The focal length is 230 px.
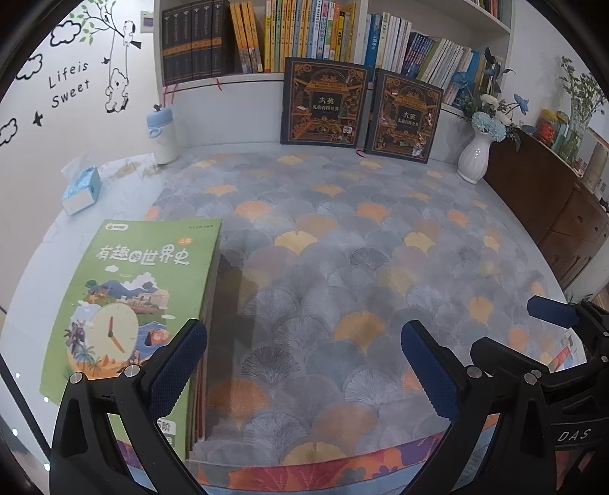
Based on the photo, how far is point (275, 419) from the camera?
0.17m

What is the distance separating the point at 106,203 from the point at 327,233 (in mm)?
480

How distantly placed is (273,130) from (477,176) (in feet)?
1.98

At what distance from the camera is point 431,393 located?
6.5cm

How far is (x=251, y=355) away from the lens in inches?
8.33

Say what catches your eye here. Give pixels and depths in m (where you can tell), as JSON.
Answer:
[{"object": "wooden cabinet", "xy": [563, 213]}, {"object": "white flower vase", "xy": [474, 156], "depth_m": 0.494}, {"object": "blue-capped bottle", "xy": [164, 133], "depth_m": 0.419}, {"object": "green cover", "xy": [133, 305], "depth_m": 0.163}, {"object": "bookshelf", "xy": [305, 38]}]

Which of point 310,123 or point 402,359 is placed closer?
point 402,359

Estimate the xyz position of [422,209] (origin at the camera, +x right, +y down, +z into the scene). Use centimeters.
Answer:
(22.8, -8.4, 39.7)

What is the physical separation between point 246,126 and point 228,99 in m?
0.09

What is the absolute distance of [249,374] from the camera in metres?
0.20

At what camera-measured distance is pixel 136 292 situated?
0.562 ft

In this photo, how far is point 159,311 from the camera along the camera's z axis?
16.4 cm

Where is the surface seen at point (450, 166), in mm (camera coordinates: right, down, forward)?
(471, -280, 601)

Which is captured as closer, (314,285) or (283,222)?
(314,285)

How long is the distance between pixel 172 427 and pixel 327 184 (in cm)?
42.7

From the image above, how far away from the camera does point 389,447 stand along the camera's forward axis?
0.15 meters

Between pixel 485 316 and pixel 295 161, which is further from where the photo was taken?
pixel 295 161

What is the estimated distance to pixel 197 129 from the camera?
51.6 cm
